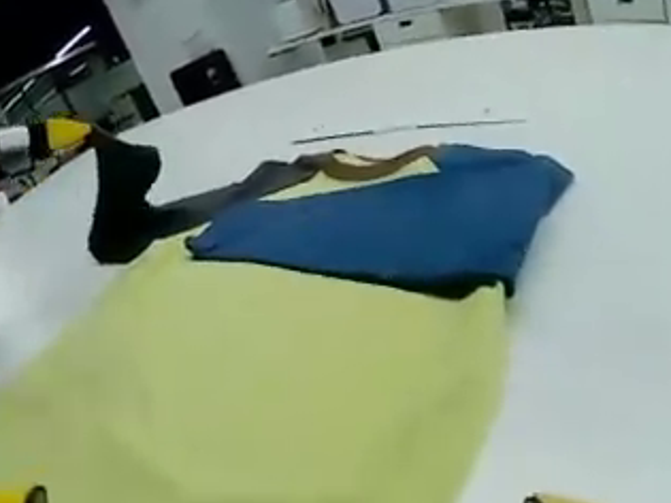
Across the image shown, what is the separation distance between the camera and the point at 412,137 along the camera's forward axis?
467 mm

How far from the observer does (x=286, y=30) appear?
8.161 ft

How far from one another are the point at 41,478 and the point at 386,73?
0.819m

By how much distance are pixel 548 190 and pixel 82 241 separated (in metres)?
0.576

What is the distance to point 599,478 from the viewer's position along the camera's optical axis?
12.6cm

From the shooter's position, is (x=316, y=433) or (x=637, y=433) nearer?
(x=637, y=433)

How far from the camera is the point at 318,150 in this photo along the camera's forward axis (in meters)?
0.527

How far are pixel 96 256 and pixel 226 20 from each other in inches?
103.59

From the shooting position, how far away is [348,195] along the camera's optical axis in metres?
0.369

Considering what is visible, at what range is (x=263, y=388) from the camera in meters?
0.220

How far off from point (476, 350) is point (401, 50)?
96.2 centimetres

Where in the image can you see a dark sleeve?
(122,199)

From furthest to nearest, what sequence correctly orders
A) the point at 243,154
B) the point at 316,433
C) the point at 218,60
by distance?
the point at 218,60
the point at 243,154
the point at 316,433

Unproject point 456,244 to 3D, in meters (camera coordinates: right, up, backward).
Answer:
(0.071, 0.005, -0.255)

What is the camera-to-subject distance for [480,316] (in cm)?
21.1

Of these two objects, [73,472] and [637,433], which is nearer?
[637,433]

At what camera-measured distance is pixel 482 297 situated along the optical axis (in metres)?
0.219

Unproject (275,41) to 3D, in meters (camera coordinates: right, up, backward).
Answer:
(-0.378, 1.482, -2.893)
